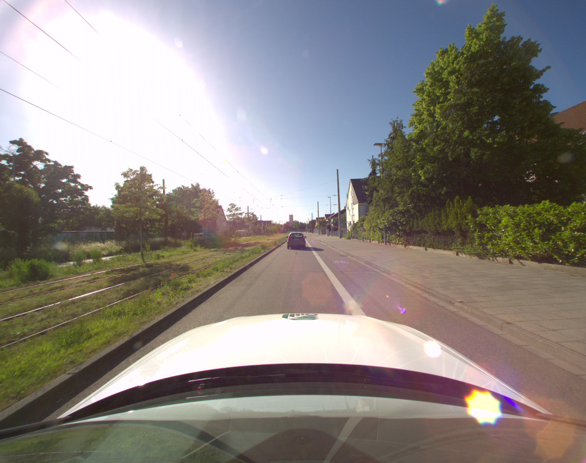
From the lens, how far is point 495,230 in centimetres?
832

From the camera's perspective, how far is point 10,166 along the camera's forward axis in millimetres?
20552

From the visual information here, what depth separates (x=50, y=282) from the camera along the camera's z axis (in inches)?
293

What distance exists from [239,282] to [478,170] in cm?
1255

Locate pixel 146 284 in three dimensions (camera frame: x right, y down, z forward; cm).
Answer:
(-454, 162, 661)

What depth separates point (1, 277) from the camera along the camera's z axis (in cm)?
774

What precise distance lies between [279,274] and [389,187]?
9.14m

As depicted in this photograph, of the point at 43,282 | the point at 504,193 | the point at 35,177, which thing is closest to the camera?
the point at 43,282

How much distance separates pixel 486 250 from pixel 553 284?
4.33 metres

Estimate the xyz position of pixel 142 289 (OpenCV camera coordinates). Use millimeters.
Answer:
(-4400, 1672, 6226)

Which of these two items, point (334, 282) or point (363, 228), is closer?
point (334, 282)

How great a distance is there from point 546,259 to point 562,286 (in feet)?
12.1

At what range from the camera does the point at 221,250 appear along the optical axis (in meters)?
19.4

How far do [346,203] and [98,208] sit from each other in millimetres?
70212

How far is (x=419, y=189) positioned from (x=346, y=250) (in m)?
6.18

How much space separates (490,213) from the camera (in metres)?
8.42

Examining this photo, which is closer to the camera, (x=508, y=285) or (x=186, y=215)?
(x=508, y=285)

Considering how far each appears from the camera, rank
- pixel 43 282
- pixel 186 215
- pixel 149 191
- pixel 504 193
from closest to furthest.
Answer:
pixel 43 282
pixel 504 193
pixel 149 191
pixel 186 215

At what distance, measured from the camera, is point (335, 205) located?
38579mm

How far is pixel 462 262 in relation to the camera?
839 centimetres

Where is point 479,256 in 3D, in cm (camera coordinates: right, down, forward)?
(757, 105, 910)

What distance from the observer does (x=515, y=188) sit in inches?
461

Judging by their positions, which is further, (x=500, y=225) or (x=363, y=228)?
(x=363, y=228)
